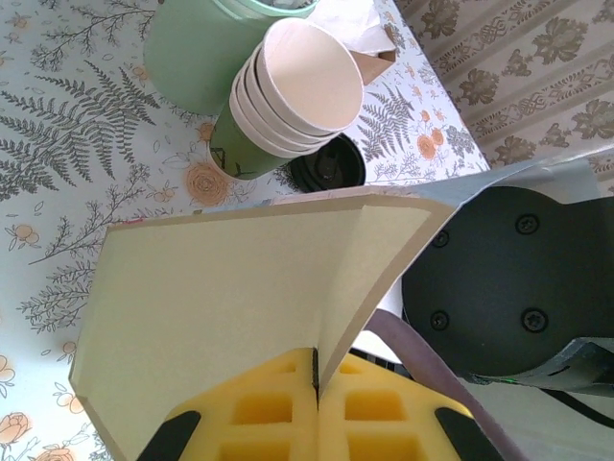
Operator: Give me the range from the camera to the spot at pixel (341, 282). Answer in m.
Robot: 0.099
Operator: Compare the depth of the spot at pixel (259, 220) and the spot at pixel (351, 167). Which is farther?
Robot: spot at pixel (351, 167)
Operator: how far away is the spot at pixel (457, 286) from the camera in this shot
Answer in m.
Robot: 0.117
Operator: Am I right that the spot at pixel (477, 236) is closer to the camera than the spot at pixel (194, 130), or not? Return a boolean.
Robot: True
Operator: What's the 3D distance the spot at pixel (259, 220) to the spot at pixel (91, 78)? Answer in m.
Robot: 0.300
